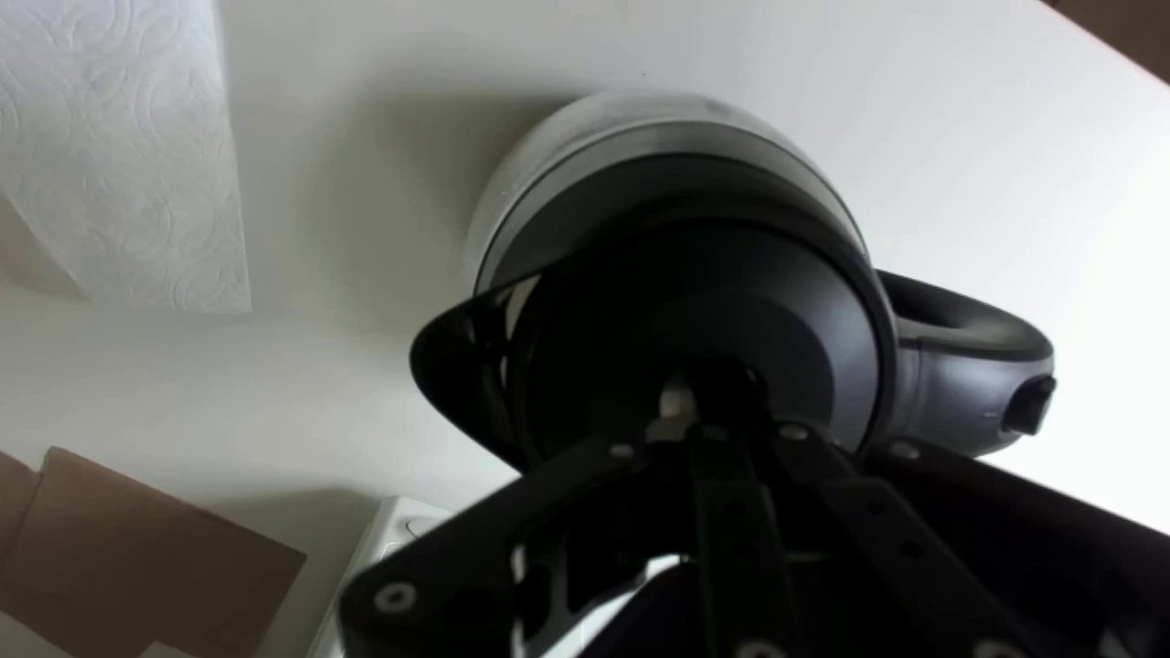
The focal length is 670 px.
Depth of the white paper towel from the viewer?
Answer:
0.346 metres.
